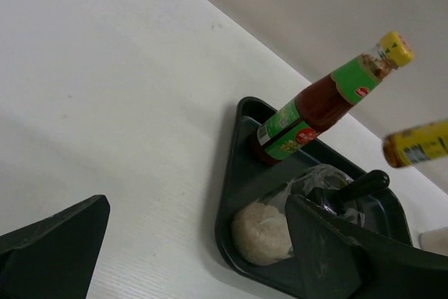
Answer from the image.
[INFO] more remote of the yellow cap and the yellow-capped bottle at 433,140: the yellow-capped bottle
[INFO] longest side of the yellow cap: 1.3in
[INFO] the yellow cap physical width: 0.8in
